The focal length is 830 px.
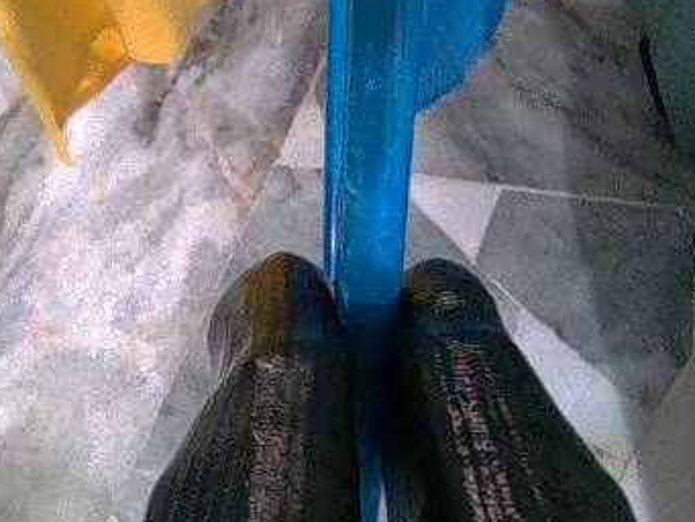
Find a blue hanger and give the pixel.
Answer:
(369, 25)

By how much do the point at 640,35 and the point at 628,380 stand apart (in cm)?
43.1

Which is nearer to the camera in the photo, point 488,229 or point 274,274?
point 274,274

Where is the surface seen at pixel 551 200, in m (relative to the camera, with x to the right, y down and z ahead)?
(0.221, -0.066, 0.922)

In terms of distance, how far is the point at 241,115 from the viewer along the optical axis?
0.940 metres

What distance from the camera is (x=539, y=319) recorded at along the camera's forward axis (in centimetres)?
86.2

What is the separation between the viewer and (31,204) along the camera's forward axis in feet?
2.865

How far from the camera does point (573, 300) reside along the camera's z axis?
0.874 metres

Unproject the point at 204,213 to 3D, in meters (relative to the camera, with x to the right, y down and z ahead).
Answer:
(-0.154, -0.051, 0.879)

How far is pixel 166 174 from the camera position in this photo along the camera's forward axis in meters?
0.899

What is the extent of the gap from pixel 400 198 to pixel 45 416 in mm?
762

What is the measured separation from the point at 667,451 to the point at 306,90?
542mm

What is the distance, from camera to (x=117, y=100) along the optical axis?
942 mm

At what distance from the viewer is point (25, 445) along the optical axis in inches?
29.89

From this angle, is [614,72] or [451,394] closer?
[451,394]

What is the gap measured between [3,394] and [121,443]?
0.130 metres

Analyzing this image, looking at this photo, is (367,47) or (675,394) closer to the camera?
(367,47)

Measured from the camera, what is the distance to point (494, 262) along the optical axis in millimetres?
885
